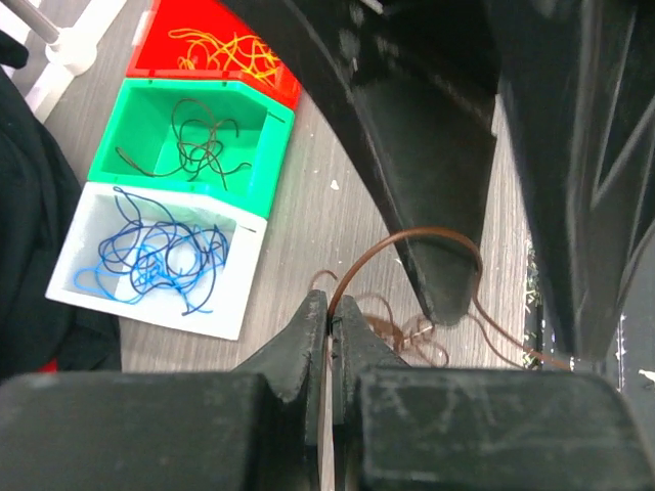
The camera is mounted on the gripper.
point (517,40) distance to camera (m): 0.073
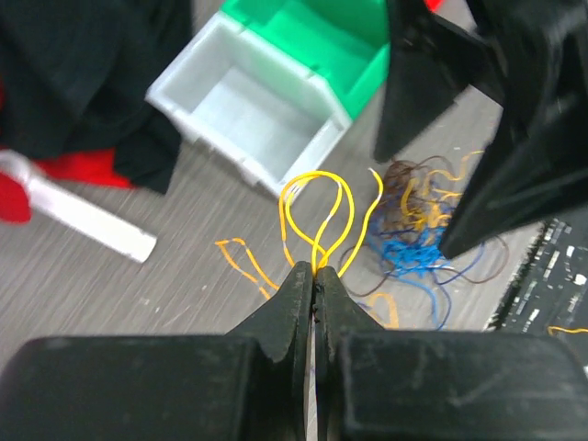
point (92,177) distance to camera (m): 0.464
